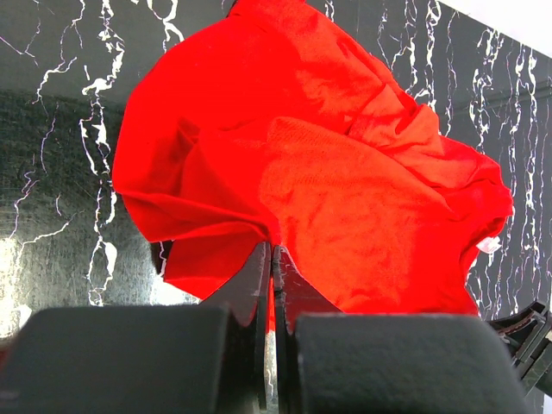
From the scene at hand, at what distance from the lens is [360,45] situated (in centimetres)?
39.1

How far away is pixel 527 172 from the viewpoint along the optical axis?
57.7 centimetres

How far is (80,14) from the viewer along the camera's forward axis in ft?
0.852

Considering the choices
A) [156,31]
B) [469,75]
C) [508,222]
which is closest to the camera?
[156,31]

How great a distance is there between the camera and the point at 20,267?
24.9cm

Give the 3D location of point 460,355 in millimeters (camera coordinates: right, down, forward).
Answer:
(17, 14, 31)

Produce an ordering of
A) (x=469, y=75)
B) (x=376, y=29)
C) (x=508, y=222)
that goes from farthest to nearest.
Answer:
(x=508, y=222) > (x=469, y=75) > (x=376, y=29)

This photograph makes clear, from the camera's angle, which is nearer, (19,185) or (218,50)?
(19,185)

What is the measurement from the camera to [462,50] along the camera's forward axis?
18.94 inches

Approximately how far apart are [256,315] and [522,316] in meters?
0.438

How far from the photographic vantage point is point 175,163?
27.2cm

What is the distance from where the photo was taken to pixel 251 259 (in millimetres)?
122

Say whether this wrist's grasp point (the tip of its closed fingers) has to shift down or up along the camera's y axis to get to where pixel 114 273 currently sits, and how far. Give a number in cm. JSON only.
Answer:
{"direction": "down", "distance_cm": 3.4}

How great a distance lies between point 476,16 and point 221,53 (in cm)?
41.7

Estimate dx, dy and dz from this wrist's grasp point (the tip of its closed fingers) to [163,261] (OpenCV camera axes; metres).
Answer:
(-0.099, 0.026, 0.148)

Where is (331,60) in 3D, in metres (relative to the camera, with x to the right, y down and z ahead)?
(0.054, -0.147, 0.330)

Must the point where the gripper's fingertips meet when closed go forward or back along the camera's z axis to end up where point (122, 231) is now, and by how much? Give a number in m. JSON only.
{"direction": "forward", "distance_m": 0.132}

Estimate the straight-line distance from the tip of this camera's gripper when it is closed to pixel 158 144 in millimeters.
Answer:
169

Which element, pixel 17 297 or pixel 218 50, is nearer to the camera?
pixel 17 297

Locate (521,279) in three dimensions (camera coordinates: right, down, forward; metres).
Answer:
(0.427, 0.122, 0.582)

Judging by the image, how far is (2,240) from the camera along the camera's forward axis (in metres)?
0.243

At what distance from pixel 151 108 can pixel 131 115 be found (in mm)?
17

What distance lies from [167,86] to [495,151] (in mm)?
505

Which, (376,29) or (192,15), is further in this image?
(376,29)

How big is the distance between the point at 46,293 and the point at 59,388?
282mm

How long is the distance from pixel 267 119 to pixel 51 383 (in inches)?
11.49

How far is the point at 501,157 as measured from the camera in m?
0.538
